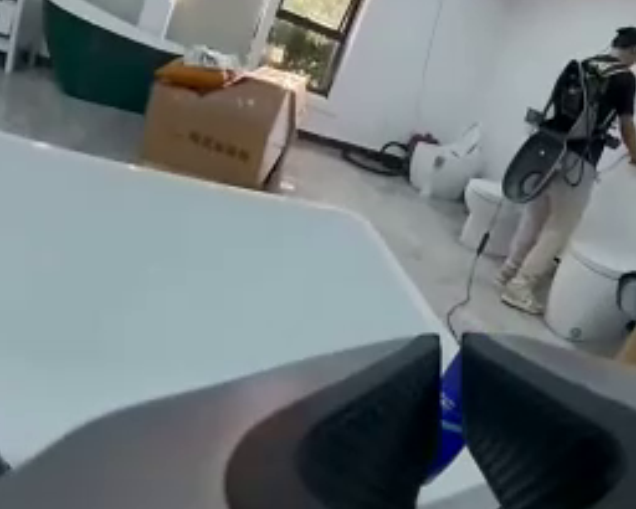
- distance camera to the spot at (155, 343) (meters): 0.914
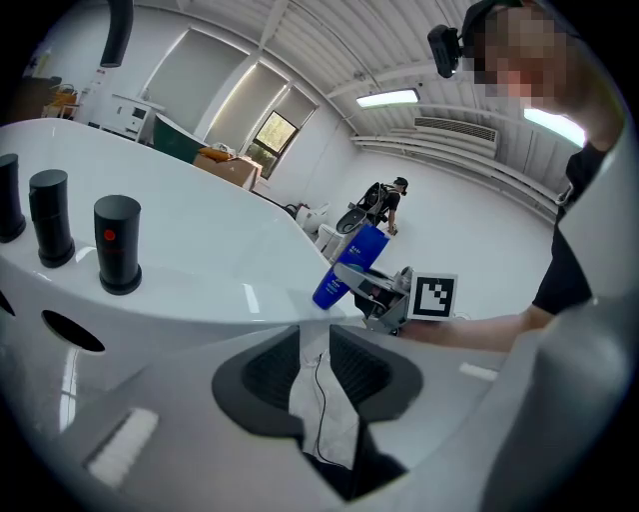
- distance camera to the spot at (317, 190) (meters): 3.845
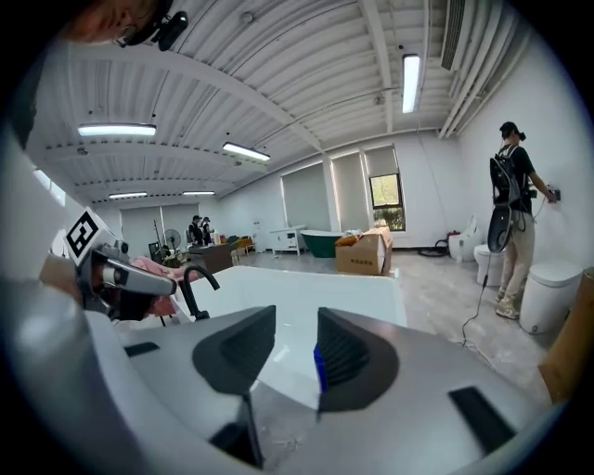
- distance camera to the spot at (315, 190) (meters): 3.962
